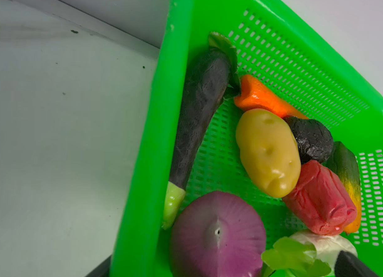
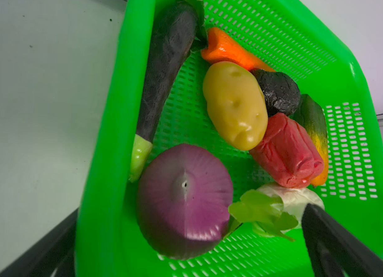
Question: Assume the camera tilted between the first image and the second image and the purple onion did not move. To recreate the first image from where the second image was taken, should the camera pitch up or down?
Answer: Up.

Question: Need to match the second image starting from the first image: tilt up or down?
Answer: Down.

